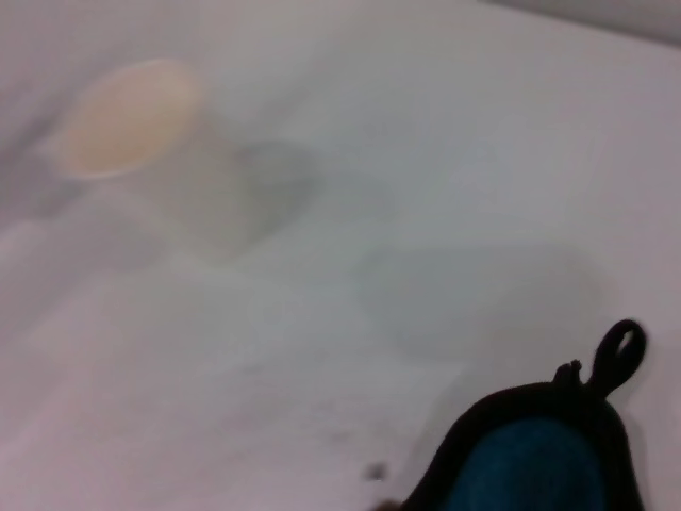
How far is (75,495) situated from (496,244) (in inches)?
8.82

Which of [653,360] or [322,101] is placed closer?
[653,360]

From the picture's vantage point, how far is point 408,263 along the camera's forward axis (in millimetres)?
312

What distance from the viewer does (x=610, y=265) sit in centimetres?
28.2

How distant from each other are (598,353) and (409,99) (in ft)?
0.615

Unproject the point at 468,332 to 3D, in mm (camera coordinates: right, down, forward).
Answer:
(53, 33, 282)

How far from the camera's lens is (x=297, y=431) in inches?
10.99

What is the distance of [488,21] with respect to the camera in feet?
1.300

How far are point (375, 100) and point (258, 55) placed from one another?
10.8 cm

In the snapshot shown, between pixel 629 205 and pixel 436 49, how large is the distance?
162 millimetres

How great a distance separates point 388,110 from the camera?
377mm

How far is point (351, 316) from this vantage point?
0.998 ft

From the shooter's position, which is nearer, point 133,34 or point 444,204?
point 444,204

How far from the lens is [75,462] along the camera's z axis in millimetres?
303

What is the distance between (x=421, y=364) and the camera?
0.919 feet

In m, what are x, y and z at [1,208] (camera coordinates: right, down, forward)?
(-0.229, -0.032, 0.431)

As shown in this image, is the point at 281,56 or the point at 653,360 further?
the point at 281,56
